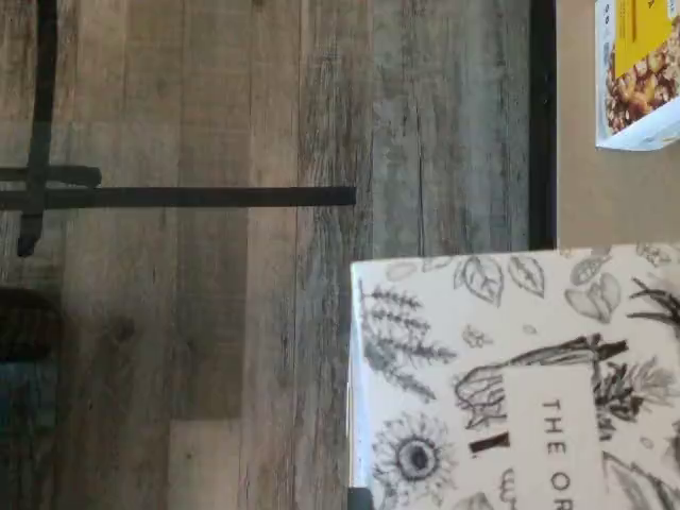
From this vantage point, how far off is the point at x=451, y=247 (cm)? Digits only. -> 61.4
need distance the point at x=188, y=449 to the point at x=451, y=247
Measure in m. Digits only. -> 0.307
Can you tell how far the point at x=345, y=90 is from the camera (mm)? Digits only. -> 622
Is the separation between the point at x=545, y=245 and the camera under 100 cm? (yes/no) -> Yes
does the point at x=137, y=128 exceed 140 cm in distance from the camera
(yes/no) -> No
